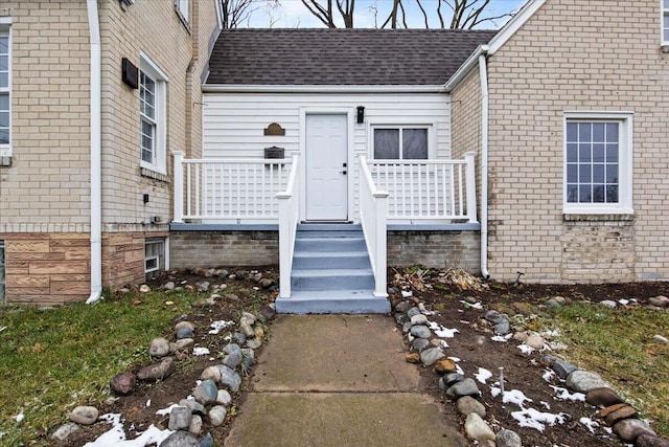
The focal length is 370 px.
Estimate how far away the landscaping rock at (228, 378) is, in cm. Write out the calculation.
Opposite edges: (218, 367), (241, 383)
True size ≈ 19.6 cm
Apparent size = √((241 - 218)² + (383 - 367)²) = 28 px
Distance = focal length · true size / apparent size = 370 · 19.6 / 28 = 259.0 cm
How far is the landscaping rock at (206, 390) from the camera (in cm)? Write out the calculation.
Opposite edges: (193, 392), (217, 392)
True size ≈ 15.9 cm
Apparent size = 217 - 193 = 24 px
Distance = focal length · true size / apparent size = 370 · 15.9 / 24 = 245.1 cm
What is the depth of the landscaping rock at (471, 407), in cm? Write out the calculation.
Opposite edges: (456, 404), (485, 408)
True size ≈ 18.5 cm
Apparent size = √((485 - 456)² + (408 - 404)²) = 29 px
Distance = focal length · true size / apparent size = 370 · 18.5 / 29 = 236.0 cm
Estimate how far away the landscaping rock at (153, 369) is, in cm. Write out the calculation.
Opposite edges: (137, 379), (174, 361)
True size ≈ 28.3 cm
Apparent size = √((174 - 137)² + (379 - 361)²) = 41 px
Distance = focal length · true size / apparent size = 370 · 28.3 / 41 = 255.4 cm
